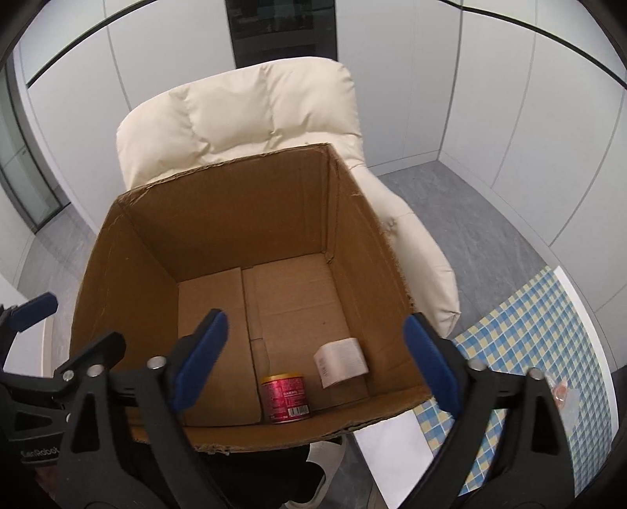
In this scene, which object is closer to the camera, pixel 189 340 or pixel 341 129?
pixel 189 340

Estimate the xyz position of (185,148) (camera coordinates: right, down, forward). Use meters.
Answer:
(-0.257, -0.196, 0.405)

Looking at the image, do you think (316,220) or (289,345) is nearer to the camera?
(289,345)

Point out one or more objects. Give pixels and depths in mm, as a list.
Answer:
- box [235, 196]: 301 mm

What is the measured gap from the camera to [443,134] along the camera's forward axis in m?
1.214

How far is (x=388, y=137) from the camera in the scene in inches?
42.82

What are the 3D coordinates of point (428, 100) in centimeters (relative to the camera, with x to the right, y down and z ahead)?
(59.2, -76.1, 98.7)

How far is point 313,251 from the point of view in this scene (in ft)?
1.418

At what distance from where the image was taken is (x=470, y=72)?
0.801m

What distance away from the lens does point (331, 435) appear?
4.00 inches

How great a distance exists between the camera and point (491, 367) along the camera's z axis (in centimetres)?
24.6

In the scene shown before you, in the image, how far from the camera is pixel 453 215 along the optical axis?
1053 mm

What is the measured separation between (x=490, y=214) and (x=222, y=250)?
1298mm

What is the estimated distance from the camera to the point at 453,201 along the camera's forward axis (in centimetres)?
111.5

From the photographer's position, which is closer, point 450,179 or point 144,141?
point 144,141

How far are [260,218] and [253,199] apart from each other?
37 mm

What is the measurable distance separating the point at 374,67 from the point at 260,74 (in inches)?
25.63

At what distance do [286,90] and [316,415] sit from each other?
54.2 cm
